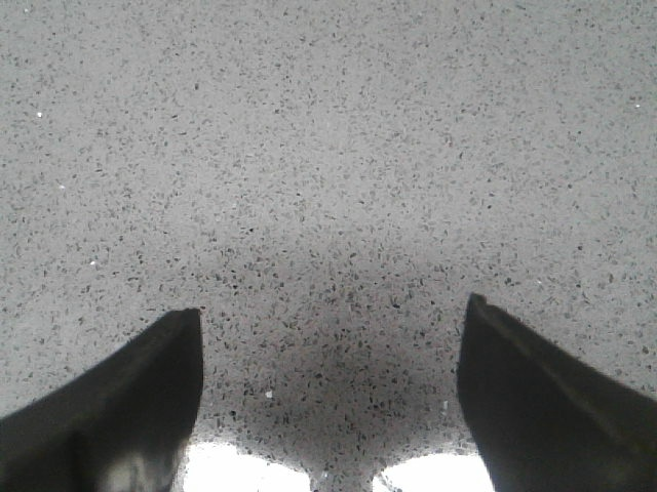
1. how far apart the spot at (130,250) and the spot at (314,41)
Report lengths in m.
~0.156 meters
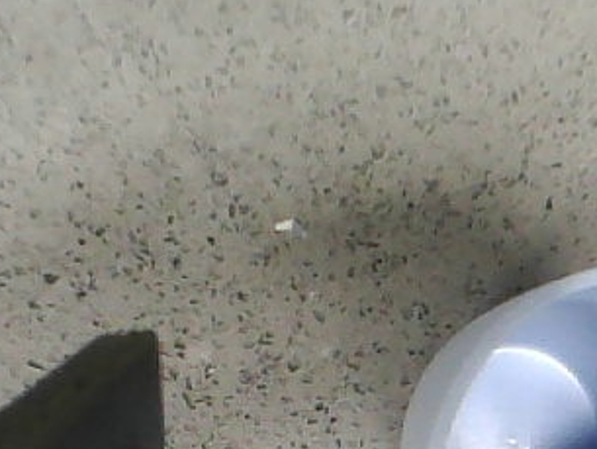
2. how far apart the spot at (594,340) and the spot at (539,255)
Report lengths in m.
~0.027 meters
